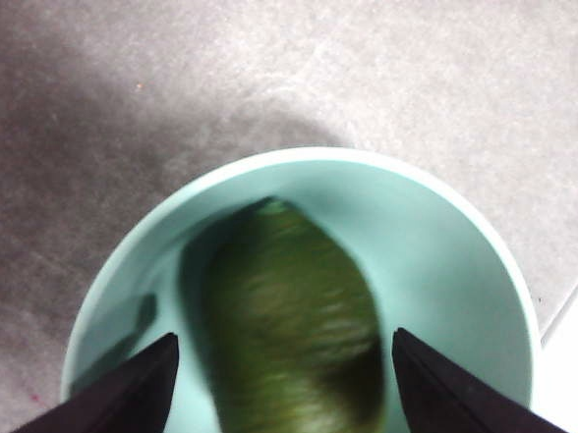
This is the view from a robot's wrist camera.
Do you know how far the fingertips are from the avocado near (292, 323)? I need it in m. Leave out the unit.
0.010
